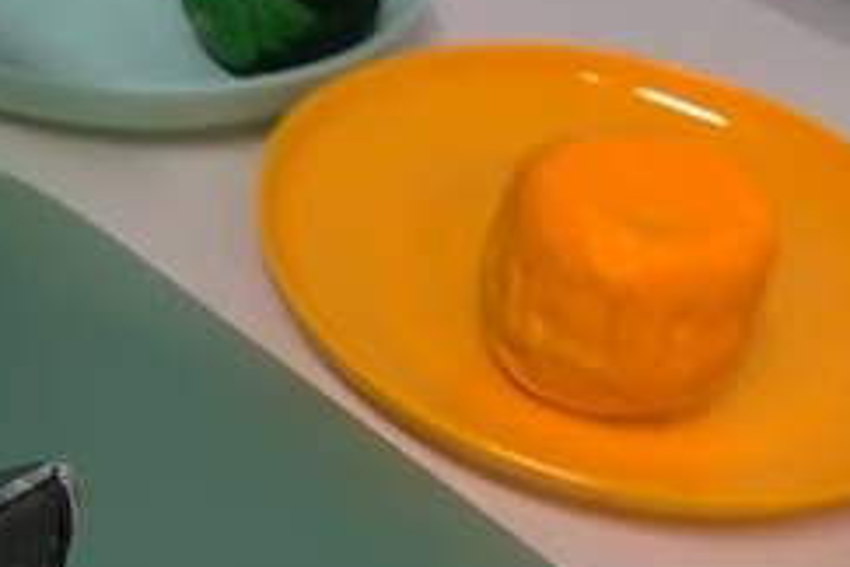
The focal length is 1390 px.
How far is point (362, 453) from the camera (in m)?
0.313
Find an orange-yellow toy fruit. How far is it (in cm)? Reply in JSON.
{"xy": [634, 246], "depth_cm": 30.9}
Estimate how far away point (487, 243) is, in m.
0.347
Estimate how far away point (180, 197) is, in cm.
38.2
